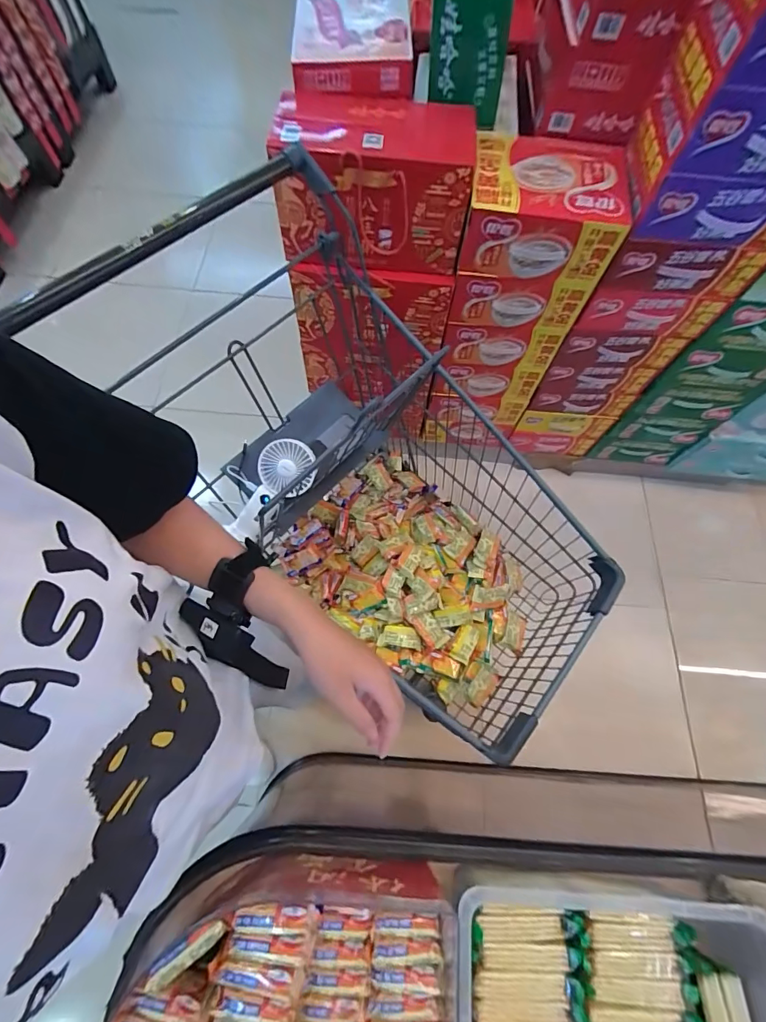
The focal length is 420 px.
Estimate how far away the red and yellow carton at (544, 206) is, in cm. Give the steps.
Opposite edges: (468, 214), (631, 213)
Physical size ≈ 31.4 cm
Size in the image = √((631 − 468)² + (214 − 213)²) = 163 px
Distance from the camera = focal length × physical size ÷ size in the image = 420 × 31.4 ÷ 163 = 80.9 cm
